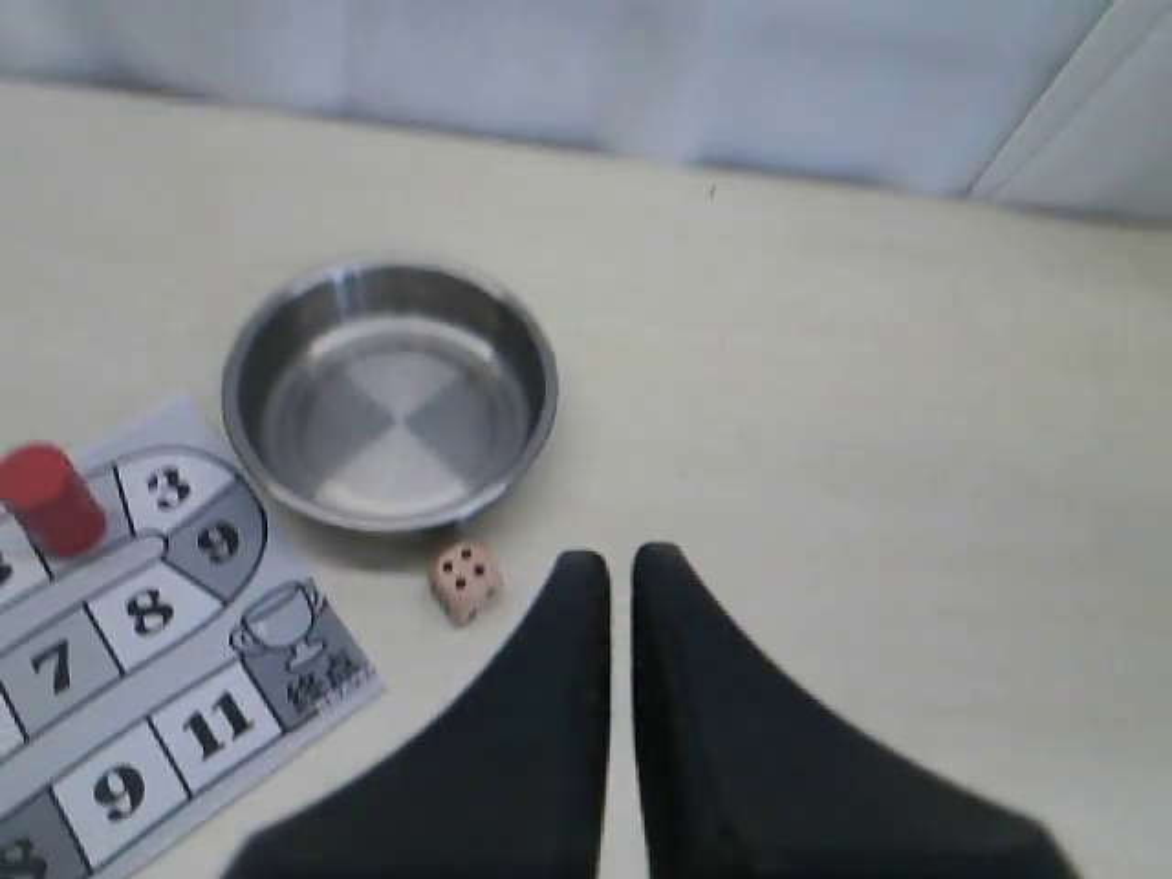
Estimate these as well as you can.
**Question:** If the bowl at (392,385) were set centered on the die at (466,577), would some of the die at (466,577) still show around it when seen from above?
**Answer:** no

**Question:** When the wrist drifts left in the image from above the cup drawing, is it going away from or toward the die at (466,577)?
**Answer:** away from

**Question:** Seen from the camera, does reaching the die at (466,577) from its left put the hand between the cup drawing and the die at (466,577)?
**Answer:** yes

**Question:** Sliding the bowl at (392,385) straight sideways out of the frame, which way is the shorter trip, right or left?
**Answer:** left

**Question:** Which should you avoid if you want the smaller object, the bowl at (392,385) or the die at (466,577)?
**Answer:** the bowl

